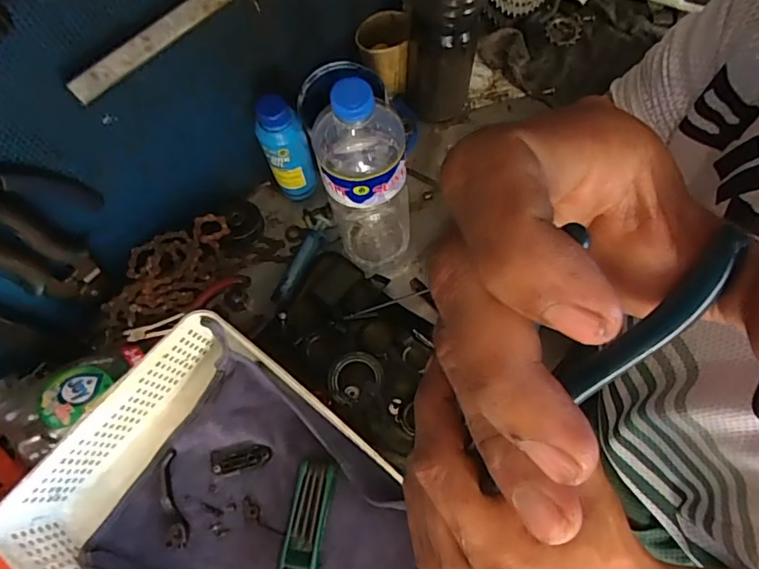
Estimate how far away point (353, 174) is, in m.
0.454
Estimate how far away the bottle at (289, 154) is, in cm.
57.4
